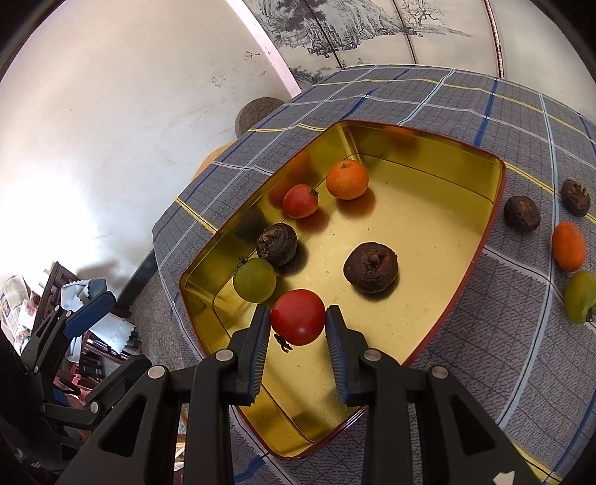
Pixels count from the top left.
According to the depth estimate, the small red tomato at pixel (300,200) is 0.21 m from the camera.
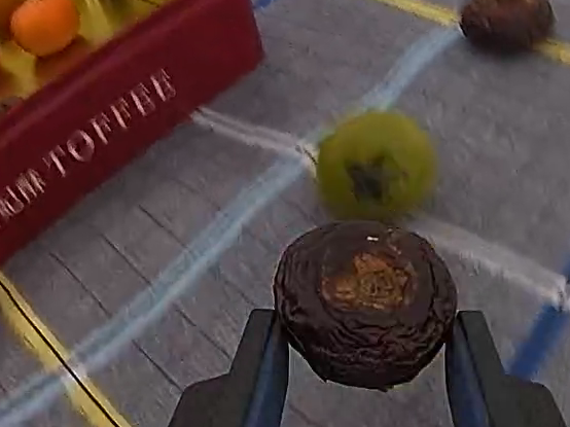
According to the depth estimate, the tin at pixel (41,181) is 0.22 m from the camera.
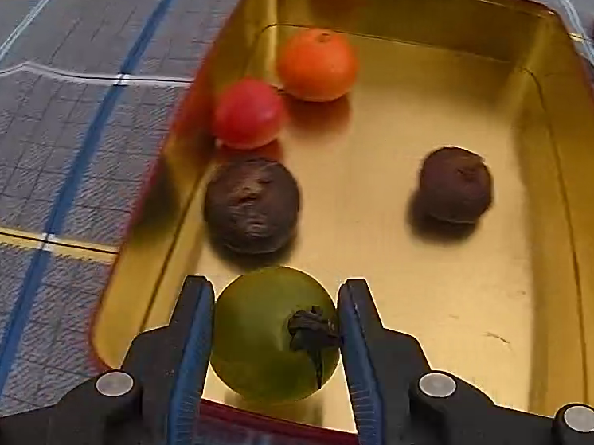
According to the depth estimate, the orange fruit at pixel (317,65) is 0.23 m from the camera.
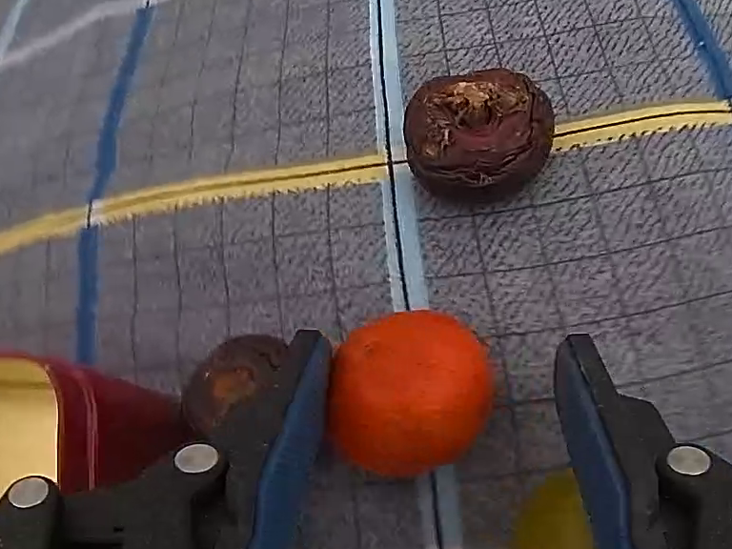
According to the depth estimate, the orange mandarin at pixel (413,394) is 0.10 m from the camera.
